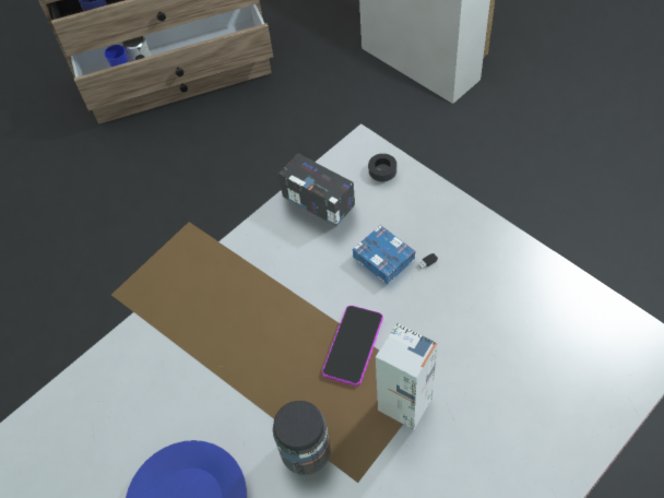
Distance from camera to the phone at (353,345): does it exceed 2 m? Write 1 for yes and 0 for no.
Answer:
0
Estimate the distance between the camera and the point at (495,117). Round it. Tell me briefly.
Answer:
I'd estimate 2.6 m.
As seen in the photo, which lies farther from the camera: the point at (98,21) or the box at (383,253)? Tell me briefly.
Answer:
That's the point at (98,21).
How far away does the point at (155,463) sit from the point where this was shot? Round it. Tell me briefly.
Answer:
It's 1.2 m away.
